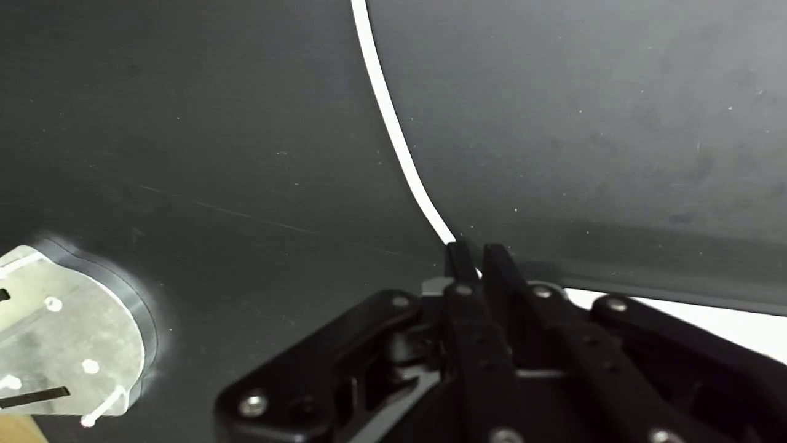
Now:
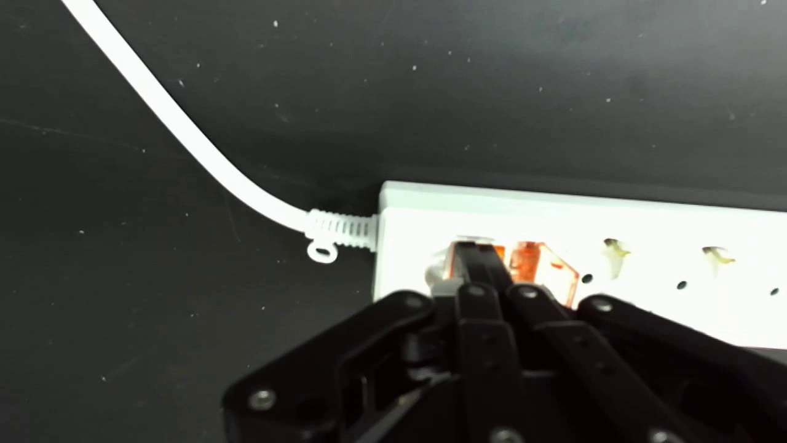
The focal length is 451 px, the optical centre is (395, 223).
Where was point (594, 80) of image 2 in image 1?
[692, 242]
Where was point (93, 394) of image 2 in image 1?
hidden
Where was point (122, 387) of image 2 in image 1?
hidden
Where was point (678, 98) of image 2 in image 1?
[744, 254]
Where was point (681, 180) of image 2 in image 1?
[747, 298]
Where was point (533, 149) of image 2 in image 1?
[653, 276]
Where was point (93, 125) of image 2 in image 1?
[412, 251]
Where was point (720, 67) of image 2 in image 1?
[771, 239]
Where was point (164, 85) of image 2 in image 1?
[452, 235]
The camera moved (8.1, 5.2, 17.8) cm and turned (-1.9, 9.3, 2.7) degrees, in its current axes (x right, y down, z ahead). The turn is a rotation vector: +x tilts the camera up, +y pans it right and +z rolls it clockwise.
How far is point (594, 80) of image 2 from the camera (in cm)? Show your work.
Match in image 1: (692, 242)
Lens distortion: small
Corrected for the turn = (692, 242) rotated by (1.9, -9.3, -2.7) degrees = (597, 215)
Disparity in y = 215 - 80 = 135 px
Pixels from centre = 215 - 223 = -8 px
Depth = (focal length · move down - pixels from centre · move ahead) / disparity = (451 · 5.2 - (-8) · 17.8) / 135 = (2345.2 - (-142.4)) / 135 = 2487.6 / 135 = 18.4 cm
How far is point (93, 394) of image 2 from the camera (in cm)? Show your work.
Match in image 1: hidden, so can't triangulate
Depth by eye ≈ 23.9 cm
